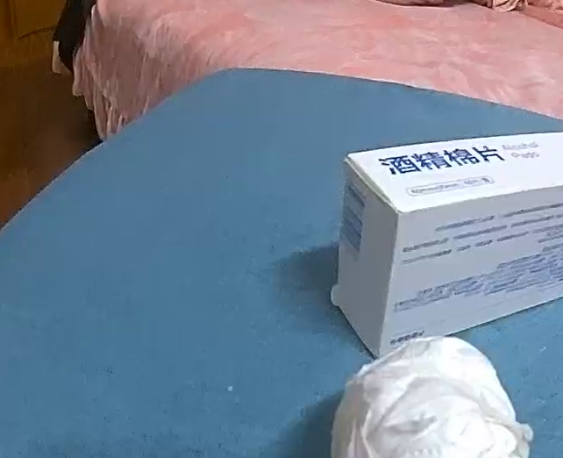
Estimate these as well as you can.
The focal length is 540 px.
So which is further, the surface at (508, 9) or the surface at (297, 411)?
The surface at (508, 9)

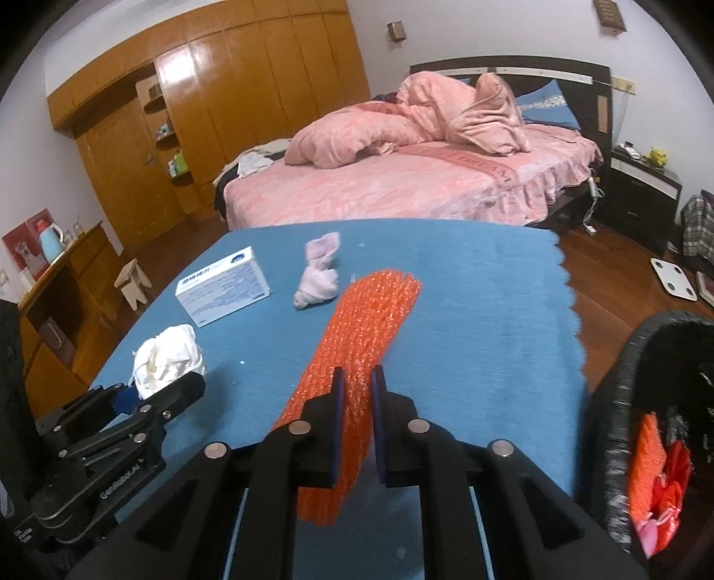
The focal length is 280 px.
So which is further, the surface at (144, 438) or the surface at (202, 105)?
The surface at (202, 105)

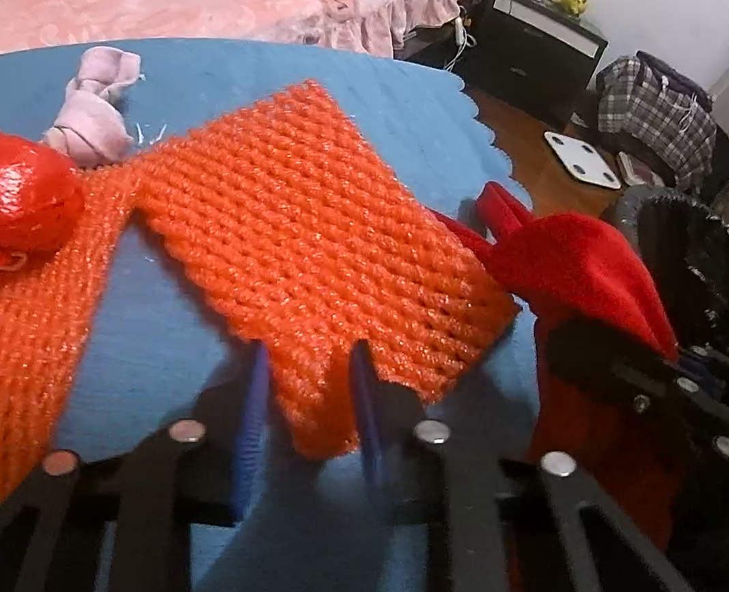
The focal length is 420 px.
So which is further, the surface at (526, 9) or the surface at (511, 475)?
The surface at (526, 9)

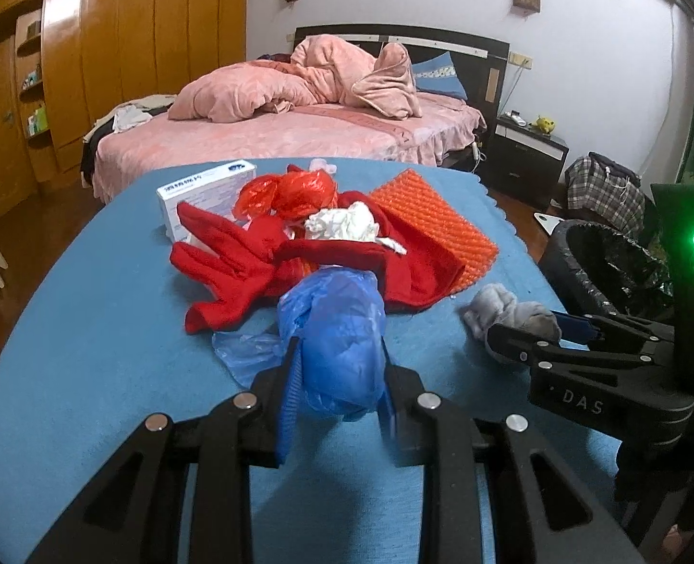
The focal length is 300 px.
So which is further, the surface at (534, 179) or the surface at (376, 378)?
The surface at (534, 179)

